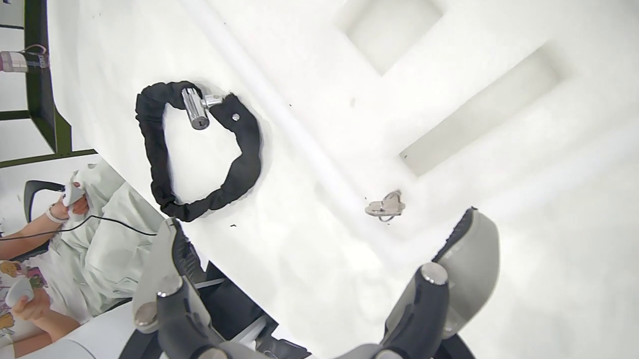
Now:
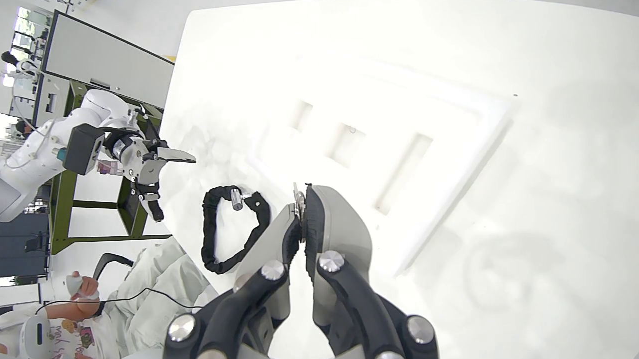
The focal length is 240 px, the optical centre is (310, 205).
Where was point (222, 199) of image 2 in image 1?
[169, 107]
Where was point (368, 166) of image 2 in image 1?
[510, 56]
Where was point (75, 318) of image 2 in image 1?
[16, 261]
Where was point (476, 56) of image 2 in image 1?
out of view
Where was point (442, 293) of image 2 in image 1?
[554, 282]
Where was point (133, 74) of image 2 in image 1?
out of view
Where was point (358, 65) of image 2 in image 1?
out of view
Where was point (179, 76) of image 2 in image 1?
out of view
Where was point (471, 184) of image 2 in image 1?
out of view
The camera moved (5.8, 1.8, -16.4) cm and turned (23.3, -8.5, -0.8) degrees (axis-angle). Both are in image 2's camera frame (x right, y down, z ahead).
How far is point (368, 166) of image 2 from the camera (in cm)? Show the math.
Match in image 1: (510, 56)
Lens distortion: too large to triangulate
Estimated depth ≈ 28.8 cm
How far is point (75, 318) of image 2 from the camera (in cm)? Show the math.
Match in image 1: (16, 261)
Lens distortion: too large to triangulate
Estimated depth ≈ 85.0 cm
